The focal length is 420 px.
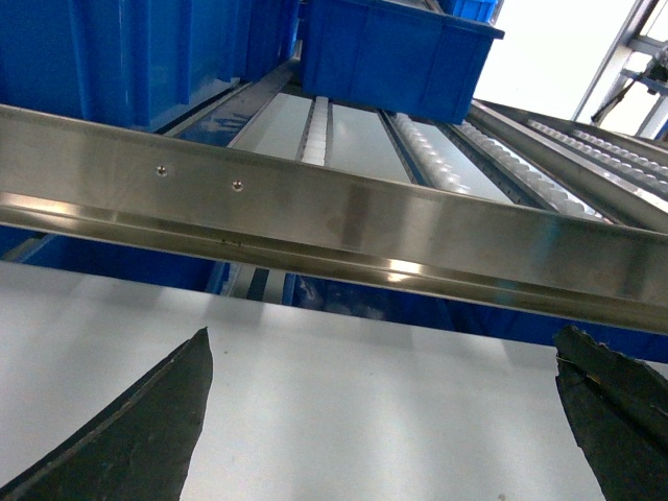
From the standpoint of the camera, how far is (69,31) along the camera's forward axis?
0.277 m

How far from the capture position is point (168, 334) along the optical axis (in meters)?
0.384

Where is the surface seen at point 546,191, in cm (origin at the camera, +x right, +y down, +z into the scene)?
(25.3, -8.4, 52.5)

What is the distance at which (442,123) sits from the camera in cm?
82.3

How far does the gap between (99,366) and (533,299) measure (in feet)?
1.260

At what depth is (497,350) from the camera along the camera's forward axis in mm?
458

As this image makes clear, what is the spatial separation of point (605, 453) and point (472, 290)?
308 millimetres

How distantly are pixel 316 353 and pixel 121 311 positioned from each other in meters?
0.186

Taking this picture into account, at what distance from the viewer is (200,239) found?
360 millimetres

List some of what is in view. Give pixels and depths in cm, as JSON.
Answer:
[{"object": "shelf", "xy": [438, 168], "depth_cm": 51.0}]

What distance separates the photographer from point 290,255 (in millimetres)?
366

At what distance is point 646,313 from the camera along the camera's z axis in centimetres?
40.2

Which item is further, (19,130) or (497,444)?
(497,444)

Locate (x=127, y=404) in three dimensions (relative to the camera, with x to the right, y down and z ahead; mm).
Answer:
(-39, 27, 77)

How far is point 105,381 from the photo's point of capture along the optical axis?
1.106 ft

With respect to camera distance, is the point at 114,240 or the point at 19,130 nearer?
the point at 19,130

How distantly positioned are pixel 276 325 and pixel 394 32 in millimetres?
564

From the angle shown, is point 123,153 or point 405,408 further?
point 405,408
